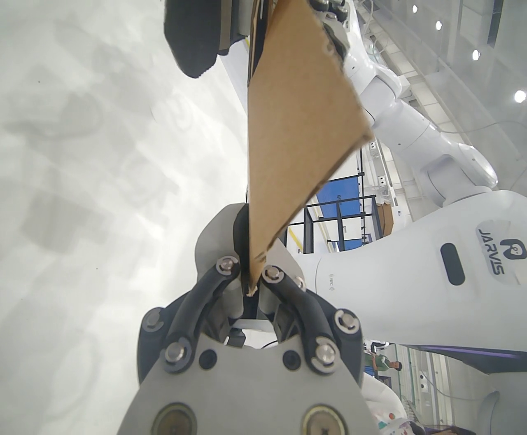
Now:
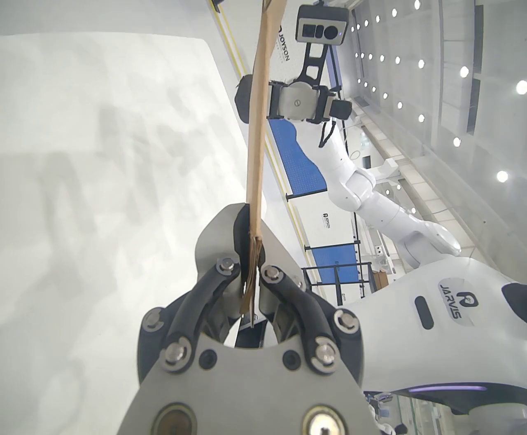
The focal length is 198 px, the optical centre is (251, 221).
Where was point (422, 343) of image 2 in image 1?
[447, 302]
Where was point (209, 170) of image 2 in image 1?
[152, 86]
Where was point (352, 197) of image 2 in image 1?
[367, 112]
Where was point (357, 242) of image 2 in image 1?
[361, 174]
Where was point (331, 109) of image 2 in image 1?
out of view
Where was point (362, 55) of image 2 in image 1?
out of view
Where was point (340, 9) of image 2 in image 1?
out of view
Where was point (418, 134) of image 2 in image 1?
[434, 46]
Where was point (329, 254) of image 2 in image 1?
[331, 189]
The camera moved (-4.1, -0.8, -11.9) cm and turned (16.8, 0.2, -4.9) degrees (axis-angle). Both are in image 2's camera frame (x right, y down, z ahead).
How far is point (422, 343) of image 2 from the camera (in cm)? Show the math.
In image 1: (447, 302)
Lens distortion: too large to triangulate
Depth: about 35.1 cm
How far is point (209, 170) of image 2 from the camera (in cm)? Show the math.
In image 1: (152, 86)
Lens distortion: too large to triangulate
Depth: about 46.4 cm
